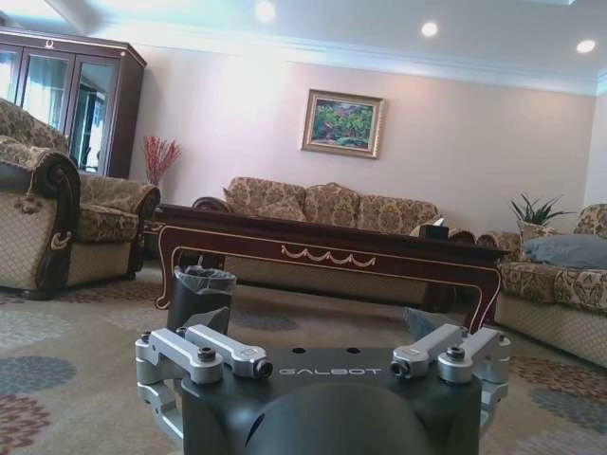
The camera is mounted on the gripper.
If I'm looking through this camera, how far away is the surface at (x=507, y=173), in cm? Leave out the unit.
384.6
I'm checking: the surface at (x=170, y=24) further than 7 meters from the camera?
No.
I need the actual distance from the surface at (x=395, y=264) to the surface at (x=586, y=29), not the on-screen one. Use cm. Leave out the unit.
310.9
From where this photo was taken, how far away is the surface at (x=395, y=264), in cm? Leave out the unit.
178.9
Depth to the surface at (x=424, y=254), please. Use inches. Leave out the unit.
70.0
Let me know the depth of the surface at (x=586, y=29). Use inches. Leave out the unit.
125.7
